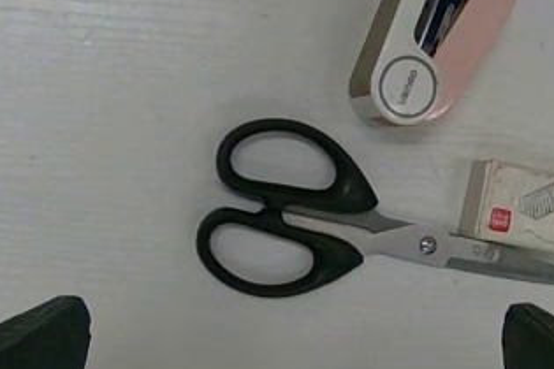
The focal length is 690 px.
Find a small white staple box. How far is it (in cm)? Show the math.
Position in the image: (517, 206)
Edge pixels: (528, 249), (543, 171)
Size in the image = √((543 − 528)² + (249 − 171)²) = 79 px
Actual size ≈ 3.0 cm
Depth = focal length × actual size / size in the image = 690 × 3.0 / 79 = 26.2 cm
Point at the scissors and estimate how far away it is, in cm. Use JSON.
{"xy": [336, 224], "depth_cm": 25.5}
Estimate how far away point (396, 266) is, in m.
0.27
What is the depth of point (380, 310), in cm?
26.7
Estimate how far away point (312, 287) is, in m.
0.25
